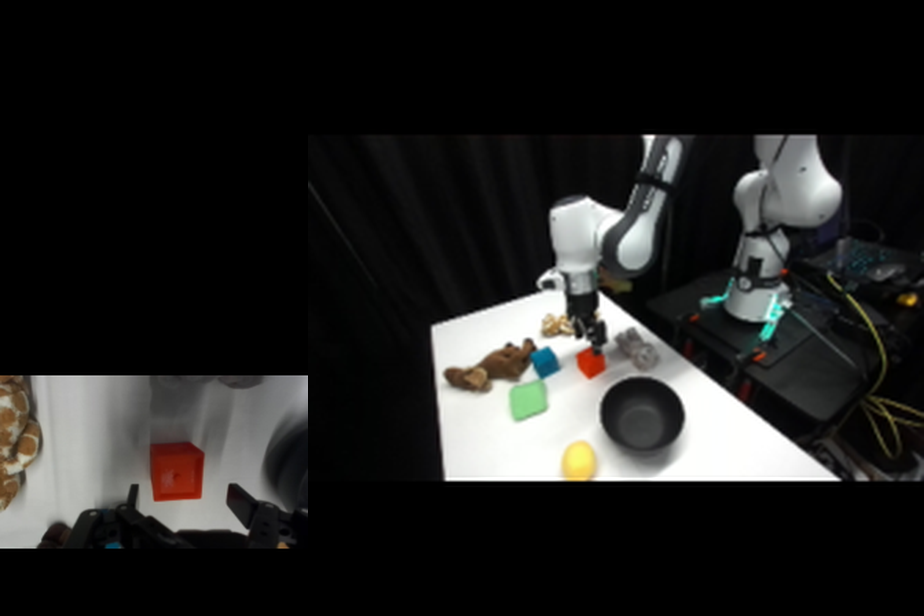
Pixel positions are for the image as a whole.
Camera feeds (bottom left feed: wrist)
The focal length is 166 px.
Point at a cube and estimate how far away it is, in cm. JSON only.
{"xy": [176, 470], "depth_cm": 17.9}
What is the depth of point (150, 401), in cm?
20.2
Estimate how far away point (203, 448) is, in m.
0.224
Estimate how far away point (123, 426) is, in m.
0.209
